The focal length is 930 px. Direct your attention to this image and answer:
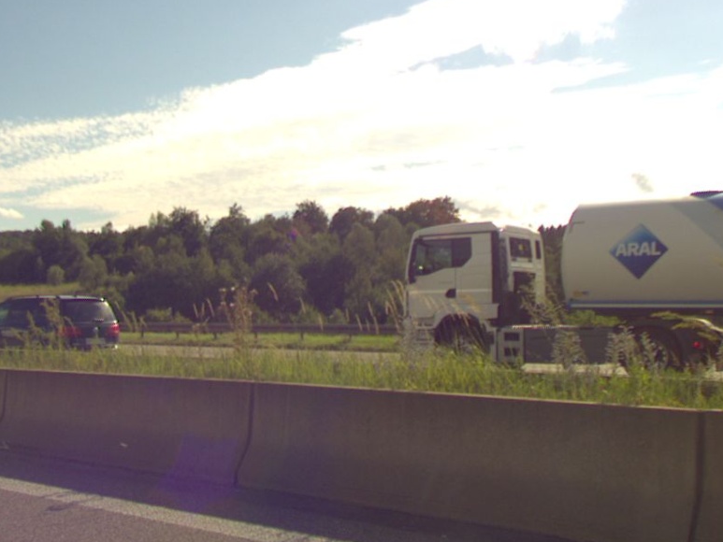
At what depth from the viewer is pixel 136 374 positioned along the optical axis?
368 inches

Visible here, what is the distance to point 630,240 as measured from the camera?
58.4 feet

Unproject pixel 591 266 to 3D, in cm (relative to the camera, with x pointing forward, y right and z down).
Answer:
(1809, 416, -7)

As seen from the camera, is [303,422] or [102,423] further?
[102,423]

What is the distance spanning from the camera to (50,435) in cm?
903

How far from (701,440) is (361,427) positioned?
2391 mm

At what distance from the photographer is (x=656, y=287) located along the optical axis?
17.3m

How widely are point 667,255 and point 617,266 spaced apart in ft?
7.62

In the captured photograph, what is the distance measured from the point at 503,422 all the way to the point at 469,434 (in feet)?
0.84

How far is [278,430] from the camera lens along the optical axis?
7536 millimetres

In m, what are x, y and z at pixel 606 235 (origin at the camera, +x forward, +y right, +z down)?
(18.64, 4.56, -0.64)

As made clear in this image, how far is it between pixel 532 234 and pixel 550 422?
40.3 ft

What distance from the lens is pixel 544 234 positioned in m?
18.3

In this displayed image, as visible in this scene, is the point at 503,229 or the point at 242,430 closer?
the point at 242,430

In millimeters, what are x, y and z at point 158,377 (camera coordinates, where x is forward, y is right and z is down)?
(8842, -1970, 996)

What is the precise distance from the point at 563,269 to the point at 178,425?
1129 centimetres

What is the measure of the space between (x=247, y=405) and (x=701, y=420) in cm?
353

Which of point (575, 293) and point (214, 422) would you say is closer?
point (214, 422)

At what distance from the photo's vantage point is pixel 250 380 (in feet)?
27.5

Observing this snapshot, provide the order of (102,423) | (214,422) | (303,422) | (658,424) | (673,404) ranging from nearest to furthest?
1. (658,424)
2. (673,404)
3. (303,422)
4. (214,422)
5. (102,423)

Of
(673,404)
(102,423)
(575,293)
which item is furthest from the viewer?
(575,293)

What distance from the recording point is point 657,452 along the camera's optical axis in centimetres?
600

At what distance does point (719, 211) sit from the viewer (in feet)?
55.4
